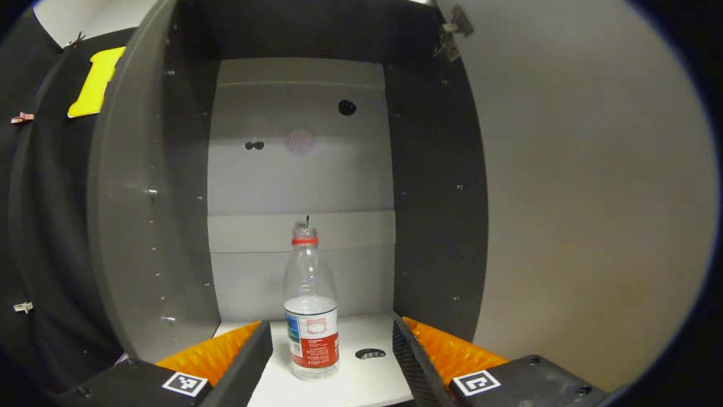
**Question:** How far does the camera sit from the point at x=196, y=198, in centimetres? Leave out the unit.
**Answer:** 34.9

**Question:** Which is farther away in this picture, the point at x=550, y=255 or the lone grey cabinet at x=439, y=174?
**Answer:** lone grey cabinet at x=439, y=174

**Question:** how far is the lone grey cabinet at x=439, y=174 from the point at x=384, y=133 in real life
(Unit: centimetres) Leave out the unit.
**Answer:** 20.8

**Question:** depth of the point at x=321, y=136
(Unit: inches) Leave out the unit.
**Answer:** 18.7

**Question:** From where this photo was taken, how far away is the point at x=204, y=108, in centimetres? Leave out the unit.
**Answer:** 36.5

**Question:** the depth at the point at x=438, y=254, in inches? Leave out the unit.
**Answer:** 14.1

